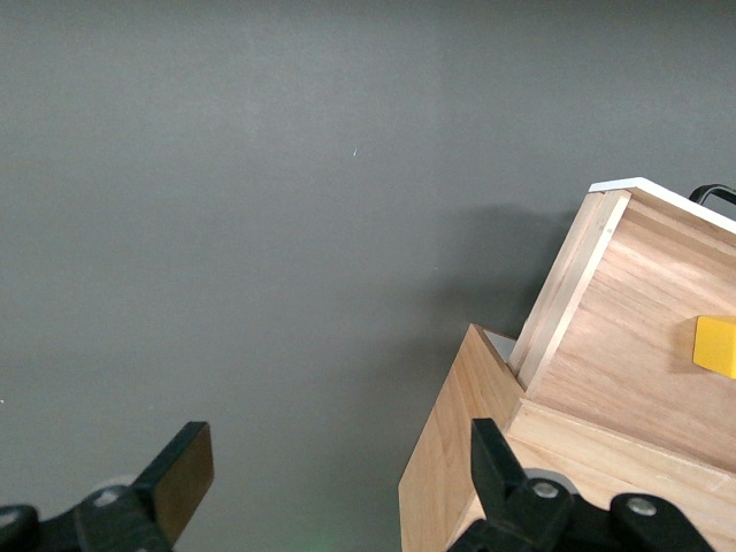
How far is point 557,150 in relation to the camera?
51.4cm

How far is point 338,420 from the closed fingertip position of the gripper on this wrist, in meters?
0.455

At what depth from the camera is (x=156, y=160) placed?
0.525 metres

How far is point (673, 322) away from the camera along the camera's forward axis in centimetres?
43.6

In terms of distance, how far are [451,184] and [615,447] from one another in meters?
0.317

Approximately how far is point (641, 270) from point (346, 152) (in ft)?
1.095

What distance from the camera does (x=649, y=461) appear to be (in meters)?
0.371

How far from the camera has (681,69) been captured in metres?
0.491

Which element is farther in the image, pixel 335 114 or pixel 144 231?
pixel 144 231

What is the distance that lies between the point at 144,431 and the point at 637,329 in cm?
62.4

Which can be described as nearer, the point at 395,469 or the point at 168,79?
the point at 168,79

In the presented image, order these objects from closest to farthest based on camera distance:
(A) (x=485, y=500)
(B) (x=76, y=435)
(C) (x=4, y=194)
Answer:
1. (A) (x=485, y=500)
2. (C) (x=4, y=194)
3. (B) (x=76, y=435)

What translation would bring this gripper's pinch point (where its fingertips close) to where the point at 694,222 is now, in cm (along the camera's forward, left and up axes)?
(20.5, -28.0, 11.1)

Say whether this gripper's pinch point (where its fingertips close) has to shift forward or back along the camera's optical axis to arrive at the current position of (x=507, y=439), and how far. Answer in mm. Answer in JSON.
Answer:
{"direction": "forward", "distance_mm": 204}

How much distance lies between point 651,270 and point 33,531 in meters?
0.478

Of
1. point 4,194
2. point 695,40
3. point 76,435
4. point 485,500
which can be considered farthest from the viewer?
point 76,435

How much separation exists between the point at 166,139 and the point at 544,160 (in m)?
0.443

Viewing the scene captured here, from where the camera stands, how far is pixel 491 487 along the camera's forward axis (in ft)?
0.408

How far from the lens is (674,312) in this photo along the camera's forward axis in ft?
1.423

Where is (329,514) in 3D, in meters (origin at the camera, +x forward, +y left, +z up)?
(0.636, 0.060, -0.335)

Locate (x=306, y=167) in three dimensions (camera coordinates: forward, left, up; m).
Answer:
(0.524, 0.076, 0.134)

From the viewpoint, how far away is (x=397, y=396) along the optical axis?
0.591 metres

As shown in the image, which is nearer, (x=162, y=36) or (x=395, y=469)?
(x=162, y=36)

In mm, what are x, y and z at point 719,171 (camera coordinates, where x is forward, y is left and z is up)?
(515, -406, 127)

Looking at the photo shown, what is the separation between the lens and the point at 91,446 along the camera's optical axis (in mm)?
618

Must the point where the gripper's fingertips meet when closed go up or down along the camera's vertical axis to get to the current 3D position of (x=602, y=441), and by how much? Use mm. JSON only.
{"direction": "down", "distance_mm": 71}

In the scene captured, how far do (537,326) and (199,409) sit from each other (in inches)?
17.70
